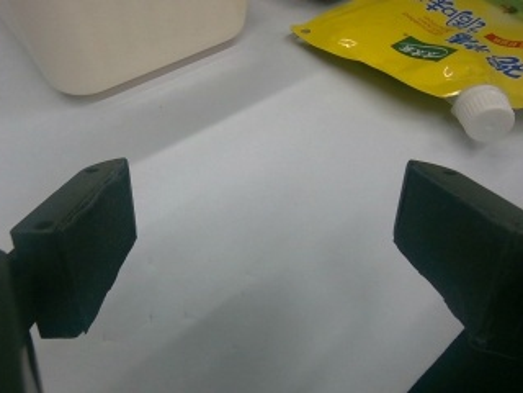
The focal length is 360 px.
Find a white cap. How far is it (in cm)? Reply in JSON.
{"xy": [482, 110], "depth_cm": 15.8}
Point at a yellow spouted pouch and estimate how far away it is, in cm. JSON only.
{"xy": [492, 54], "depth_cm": 20.8}
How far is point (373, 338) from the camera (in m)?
0.119
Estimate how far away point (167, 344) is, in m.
0.118
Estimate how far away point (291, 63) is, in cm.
22.5
